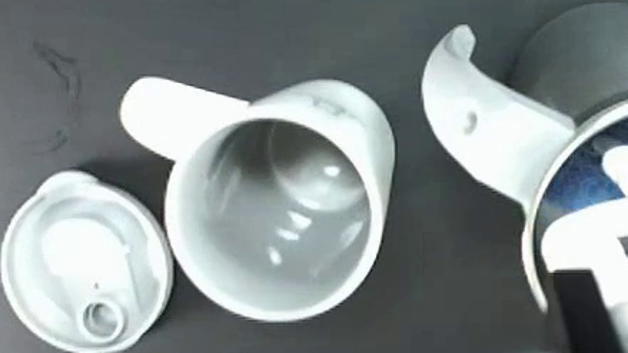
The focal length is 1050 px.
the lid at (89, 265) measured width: 8.9 cm
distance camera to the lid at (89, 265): 54.1 cm
